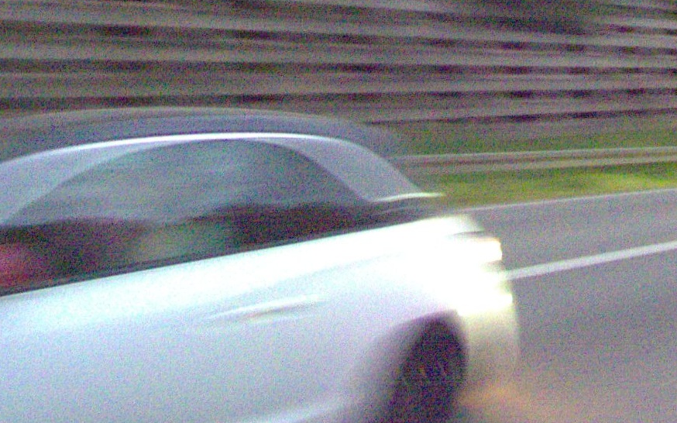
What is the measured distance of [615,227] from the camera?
939cm

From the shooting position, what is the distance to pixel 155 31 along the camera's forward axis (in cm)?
1444

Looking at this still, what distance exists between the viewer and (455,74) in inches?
691

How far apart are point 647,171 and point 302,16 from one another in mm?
7763

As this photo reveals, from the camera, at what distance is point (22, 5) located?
1293 cm

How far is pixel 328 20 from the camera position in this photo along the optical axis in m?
15.8

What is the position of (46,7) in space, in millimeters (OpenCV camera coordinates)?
(-4715, -3229, 13092)

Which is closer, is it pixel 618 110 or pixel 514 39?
pixel 514 39

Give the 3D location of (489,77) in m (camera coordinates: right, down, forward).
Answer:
(3.64, -3.07, 18.06)

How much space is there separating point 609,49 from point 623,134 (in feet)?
13.3

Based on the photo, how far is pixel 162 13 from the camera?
14.1 metres

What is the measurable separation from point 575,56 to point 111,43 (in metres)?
11.9

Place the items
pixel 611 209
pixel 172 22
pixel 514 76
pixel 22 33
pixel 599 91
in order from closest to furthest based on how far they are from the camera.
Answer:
pixel 611 209
pixel 22 33
pixel 172 22
pixel 514 76
pixel 599 91

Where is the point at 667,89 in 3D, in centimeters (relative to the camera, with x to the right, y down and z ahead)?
(1018, -355, 2248)

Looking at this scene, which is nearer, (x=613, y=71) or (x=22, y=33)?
(x=22, y=33)

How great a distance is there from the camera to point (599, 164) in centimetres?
1514

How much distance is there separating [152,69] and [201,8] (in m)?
1.47

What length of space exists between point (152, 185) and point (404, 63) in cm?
1435

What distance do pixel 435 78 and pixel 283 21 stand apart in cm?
380

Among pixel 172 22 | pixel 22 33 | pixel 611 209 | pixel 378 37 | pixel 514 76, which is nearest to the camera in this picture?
pixel 611 209

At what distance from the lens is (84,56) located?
13.4 m

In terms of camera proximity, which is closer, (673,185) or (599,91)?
(673,185)

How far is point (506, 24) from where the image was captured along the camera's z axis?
18467mm
